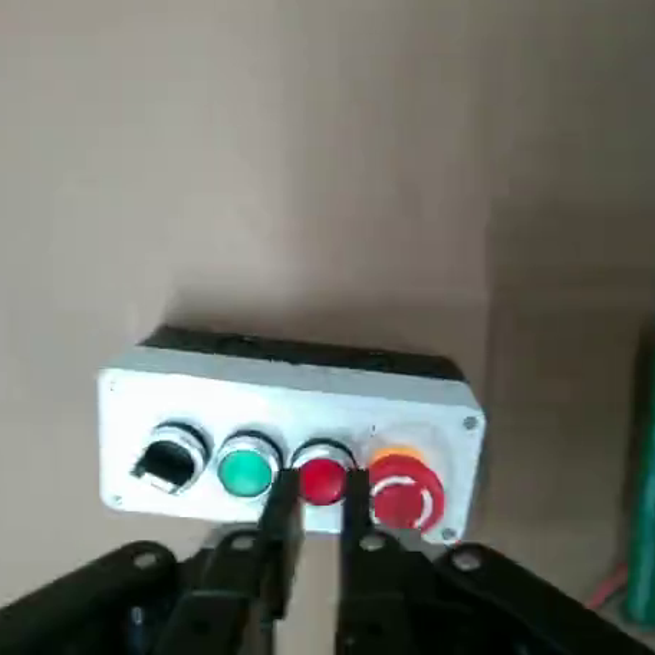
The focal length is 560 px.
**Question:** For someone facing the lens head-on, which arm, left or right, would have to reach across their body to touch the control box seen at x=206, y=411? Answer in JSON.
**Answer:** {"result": "left"}

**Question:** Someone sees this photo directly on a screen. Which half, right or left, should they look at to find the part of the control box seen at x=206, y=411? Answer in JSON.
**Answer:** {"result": "left"}

